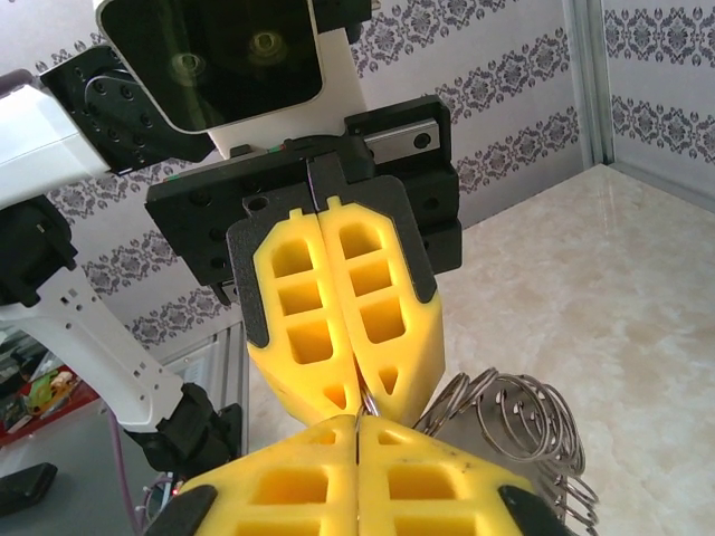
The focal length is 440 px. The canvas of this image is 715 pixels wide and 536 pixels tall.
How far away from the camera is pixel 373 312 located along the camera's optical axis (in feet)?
0.376

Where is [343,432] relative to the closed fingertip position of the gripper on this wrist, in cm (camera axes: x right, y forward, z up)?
(-0.3, -1.2, 0.6)

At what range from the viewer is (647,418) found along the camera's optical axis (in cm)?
42.0

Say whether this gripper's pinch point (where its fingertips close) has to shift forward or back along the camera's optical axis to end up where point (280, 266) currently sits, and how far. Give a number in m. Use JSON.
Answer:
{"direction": "forward", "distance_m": 0.031}

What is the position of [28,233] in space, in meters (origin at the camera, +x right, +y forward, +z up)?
(-0.269, 0.355, 0.032)

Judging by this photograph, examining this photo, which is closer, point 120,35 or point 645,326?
point 120,35

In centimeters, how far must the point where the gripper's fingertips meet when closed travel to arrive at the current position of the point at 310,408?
1.9

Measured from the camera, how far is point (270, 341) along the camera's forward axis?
112 mm

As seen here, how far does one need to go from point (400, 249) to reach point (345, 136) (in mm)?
52

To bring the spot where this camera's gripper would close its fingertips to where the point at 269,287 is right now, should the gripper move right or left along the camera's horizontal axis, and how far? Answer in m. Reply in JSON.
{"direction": "left", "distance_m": 0.024}

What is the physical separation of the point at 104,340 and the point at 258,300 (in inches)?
15.07

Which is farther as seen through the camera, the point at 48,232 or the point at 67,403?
the point at 67,403

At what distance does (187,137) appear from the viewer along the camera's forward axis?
207 mm

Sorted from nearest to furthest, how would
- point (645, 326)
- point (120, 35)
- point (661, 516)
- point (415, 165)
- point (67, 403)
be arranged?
point (120, 35) → point (415, 165) → point (661, 516) → point (645, 326) → point (67, 403)

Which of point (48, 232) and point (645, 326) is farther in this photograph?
point (645, 326)

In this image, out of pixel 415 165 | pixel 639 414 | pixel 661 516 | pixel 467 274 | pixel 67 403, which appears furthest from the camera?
pixel 67 403

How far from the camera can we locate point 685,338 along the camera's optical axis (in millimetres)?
467

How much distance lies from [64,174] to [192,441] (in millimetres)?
353

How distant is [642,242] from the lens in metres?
0.595

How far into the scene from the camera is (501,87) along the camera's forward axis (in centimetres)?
72.9

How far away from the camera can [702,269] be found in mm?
525

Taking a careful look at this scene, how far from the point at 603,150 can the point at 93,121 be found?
837 mm

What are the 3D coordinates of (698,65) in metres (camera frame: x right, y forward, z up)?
(0.439, 0.560, 0.267)

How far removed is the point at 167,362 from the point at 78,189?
348 millimetres

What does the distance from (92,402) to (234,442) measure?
1.387ft

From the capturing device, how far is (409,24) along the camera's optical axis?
0.653m

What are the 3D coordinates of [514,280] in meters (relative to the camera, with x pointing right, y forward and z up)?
(0.228, 0.639, -0.012)
